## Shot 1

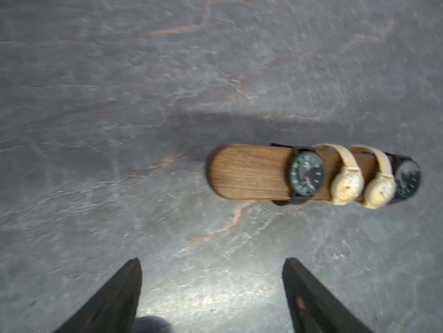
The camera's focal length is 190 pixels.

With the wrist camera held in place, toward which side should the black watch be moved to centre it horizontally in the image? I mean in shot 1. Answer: Left
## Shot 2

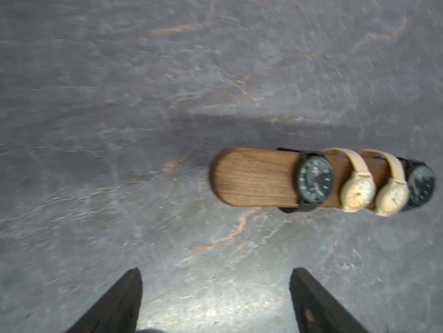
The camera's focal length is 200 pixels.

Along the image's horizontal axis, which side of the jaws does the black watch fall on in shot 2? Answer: Right
